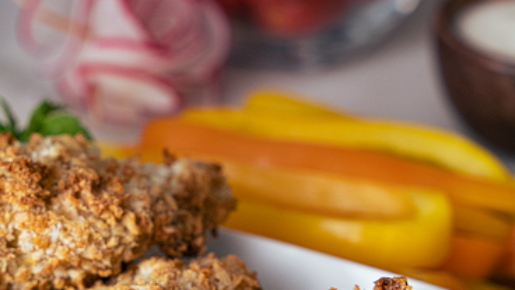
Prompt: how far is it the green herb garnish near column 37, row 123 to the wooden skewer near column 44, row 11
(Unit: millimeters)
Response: about 126 mm

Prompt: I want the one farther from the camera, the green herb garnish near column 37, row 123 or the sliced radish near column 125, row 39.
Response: the sliced radish

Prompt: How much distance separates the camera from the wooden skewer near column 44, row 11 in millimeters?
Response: about 480 mm

